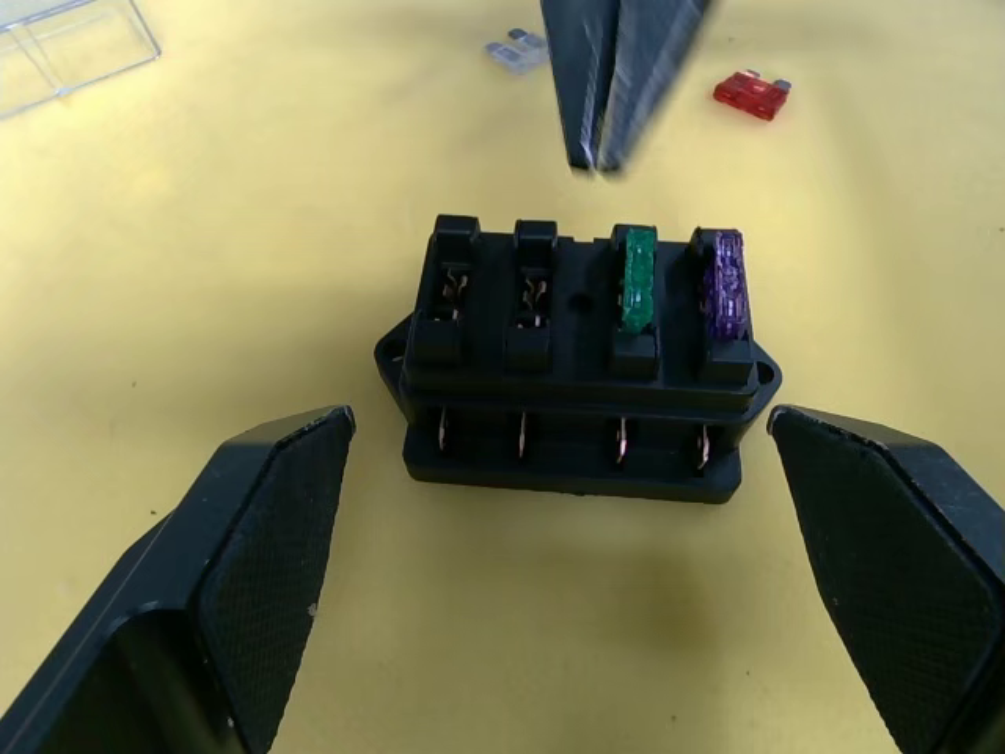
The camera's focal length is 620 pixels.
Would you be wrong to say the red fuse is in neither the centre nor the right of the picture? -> yes
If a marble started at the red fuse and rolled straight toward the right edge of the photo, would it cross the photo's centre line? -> no
